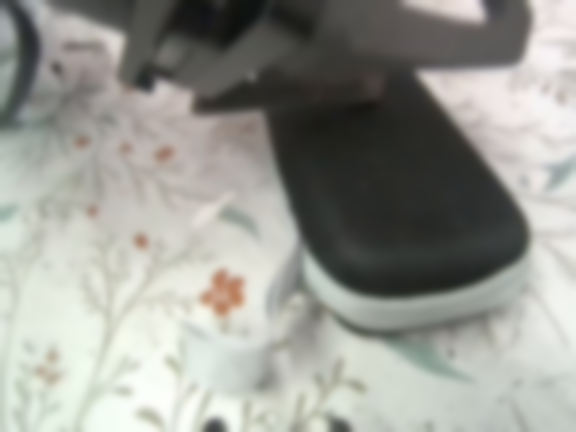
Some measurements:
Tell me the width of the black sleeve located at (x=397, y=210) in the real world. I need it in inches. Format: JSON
{"estimate_in": 3.0}
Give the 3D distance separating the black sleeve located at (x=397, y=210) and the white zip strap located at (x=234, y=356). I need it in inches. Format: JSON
{"estimate_in": 2.8}
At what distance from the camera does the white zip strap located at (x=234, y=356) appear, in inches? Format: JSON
{"estimate_in": 5.1}
